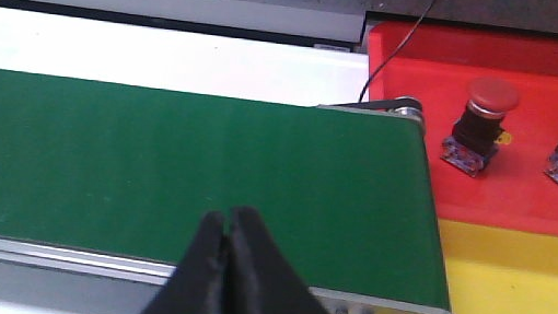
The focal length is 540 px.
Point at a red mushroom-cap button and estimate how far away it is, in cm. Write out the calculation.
Pixel: (493, 94)
Endpoints: (471, 95), (519, 95)
Size in pixels = 519 − 471 = 48 px
True size ≈ 3.5 cm
Depth = focal length × true size / size in pixels = 540 × 3.5 / 48 = 39.4 cm
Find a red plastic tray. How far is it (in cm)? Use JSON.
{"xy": [512, 196], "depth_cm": 43.0}
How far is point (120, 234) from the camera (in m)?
0.314
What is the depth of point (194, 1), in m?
0.583
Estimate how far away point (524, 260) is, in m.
0.374
